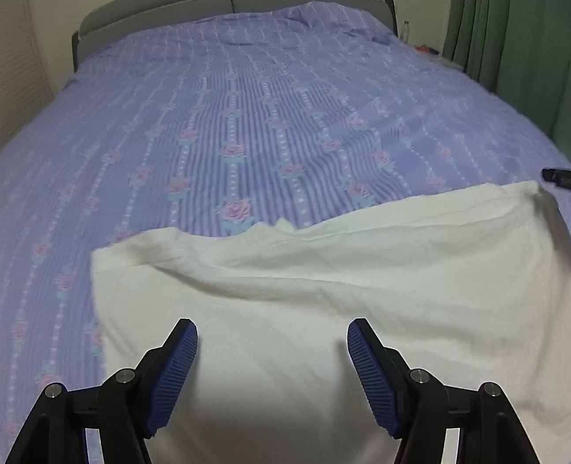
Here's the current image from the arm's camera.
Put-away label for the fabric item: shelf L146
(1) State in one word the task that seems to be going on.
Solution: folding
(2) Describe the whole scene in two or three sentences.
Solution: A white piece of fabric, possibly a garment, is spread across a bed with a patterned purple-blue cover. Two pairs of dark gripper fingers are visible along the bottom edge, and a small dark object, perhaps another gripper tip, is at the right edge by the fabric. A grey headboard and part of a green curtain can be seen in the background.
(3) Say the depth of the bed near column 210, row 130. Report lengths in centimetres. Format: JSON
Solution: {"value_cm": 26.9}
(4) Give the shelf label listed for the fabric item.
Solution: shelf L146
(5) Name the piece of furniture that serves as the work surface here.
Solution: a bed
